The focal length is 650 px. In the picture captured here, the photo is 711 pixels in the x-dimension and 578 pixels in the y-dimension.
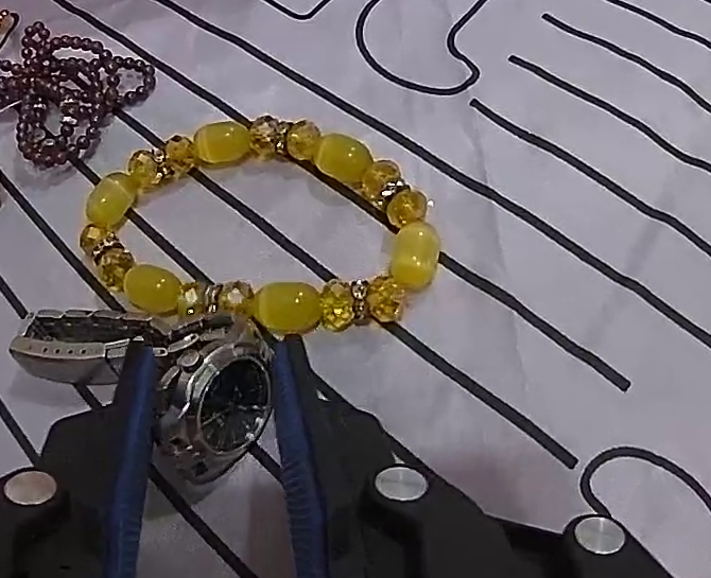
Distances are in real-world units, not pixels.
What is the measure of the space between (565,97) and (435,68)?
0.03 meters

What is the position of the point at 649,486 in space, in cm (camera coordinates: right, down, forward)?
(5.8, 3.9, 11.5)

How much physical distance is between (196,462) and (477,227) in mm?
76

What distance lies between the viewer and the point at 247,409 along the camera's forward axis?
0.12 m

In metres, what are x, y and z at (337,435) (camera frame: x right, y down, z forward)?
(-0.002, 0.022, 0.096)

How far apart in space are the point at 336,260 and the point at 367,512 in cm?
7.2

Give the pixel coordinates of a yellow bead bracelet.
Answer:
(266, 219)

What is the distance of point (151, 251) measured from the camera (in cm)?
15.0

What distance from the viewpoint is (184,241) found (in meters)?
0.15

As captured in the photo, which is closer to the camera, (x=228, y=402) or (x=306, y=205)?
(x=228, y=402)

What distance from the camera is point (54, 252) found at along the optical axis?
0.15 meters

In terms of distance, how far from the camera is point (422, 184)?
14.8 centimetres

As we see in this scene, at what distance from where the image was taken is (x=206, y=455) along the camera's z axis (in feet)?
0.39

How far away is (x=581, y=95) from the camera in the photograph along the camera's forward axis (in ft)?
0.50

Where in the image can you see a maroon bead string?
[59, 92]

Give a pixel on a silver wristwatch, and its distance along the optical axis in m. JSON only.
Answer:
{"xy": [223, 405], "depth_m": 0.120}

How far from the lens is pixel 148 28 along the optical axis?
0.595 ft

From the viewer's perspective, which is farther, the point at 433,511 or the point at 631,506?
the point at 631,506

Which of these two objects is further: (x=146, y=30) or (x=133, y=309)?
(x=146, y=30)

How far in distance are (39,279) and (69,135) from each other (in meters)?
0.04
